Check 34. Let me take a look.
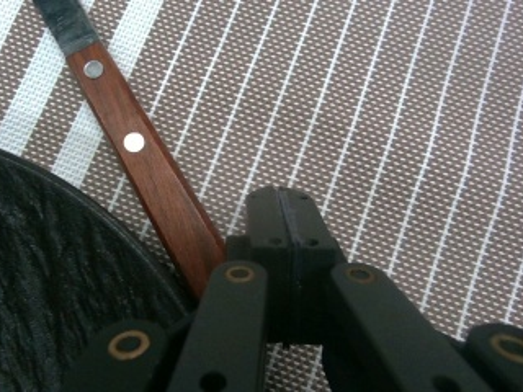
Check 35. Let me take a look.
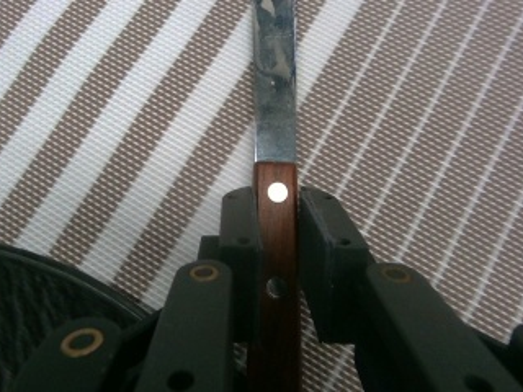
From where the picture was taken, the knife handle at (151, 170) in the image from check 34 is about 0.106 meters away.
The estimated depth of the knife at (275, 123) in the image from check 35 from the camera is 0.095 meters.
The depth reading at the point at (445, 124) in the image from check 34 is 0.123 meters.
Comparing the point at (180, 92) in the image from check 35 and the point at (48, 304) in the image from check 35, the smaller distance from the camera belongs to the point at (48, 304) in the image from check 35.
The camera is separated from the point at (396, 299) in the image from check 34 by 0.062 meters.
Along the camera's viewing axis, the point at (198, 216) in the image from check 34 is 0.105 meters out.
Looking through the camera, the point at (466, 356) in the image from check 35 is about 0.051 meters away.
